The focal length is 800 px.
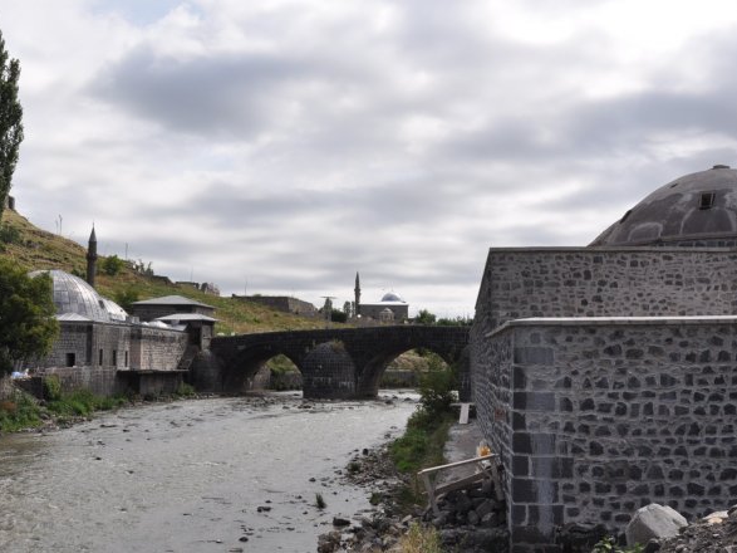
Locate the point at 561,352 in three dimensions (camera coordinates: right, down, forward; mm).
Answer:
(2078, 818, 8677)

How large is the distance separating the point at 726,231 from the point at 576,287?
371 centimetres

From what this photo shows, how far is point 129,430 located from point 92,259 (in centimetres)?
3614

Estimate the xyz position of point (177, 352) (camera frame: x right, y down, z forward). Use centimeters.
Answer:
(-1269, 505, 5282)

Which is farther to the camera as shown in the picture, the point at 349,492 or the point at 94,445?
the point at 94,445

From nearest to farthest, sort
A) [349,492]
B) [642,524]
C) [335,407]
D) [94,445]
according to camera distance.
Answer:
[642,524]
[349,492]
[94,445]
[335,407]

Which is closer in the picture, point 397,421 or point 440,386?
point 440,386

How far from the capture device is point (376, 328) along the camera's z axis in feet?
165

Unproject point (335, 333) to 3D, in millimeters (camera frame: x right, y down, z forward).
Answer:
(-2129, 3717, 51959)

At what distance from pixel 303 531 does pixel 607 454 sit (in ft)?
20.3

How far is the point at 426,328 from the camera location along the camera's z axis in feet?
160

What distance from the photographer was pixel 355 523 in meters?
13.2

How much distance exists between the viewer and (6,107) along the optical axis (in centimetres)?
2667

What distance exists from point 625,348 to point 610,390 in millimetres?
471

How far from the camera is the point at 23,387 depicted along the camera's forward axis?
103 feet

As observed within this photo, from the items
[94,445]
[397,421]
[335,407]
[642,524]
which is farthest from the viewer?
[335,407]

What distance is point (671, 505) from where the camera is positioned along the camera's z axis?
852cm

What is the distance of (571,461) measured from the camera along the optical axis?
8594 mm

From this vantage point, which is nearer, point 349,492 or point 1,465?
point 349,492

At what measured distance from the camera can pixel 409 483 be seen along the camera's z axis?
15884 mm

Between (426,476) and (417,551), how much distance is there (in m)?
2.01

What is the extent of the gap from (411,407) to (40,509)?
92.1ft

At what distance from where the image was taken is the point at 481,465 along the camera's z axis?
1146cm
